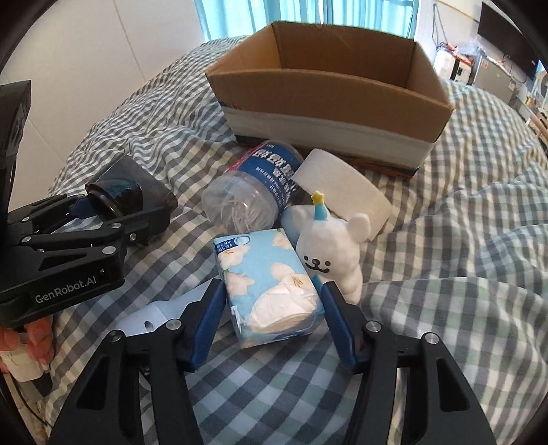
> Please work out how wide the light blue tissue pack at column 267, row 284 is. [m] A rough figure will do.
I'd put it at 0.05 m.
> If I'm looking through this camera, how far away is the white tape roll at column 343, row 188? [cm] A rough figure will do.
About 13 cm.
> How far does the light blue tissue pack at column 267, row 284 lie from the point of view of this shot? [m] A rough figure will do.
About 0.11 m from the camera.
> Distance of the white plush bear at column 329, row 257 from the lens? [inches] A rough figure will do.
5 in from the camera.
